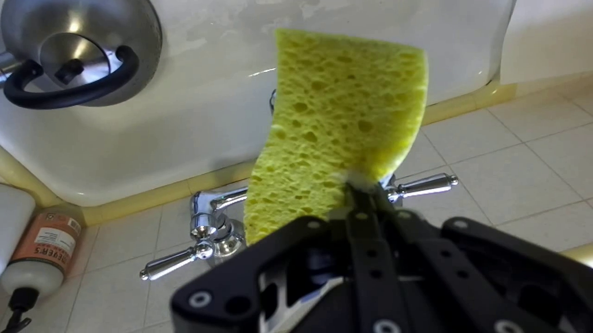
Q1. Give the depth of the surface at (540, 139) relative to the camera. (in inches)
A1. Maybe 18.6 in.

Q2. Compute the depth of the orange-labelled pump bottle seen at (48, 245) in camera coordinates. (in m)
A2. Close to 0.477 m.

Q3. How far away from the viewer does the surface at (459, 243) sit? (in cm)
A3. The surface at (459, 243) sits about 11.5 cm away.

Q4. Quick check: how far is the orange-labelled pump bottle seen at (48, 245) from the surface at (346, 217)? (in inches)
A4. They're about 20.3 in apart.

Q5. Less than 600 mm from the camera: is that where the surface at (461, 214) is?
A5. yes

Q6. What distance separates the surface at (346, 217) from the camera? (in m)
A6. Roughly 0.128 m from the viewpoint.

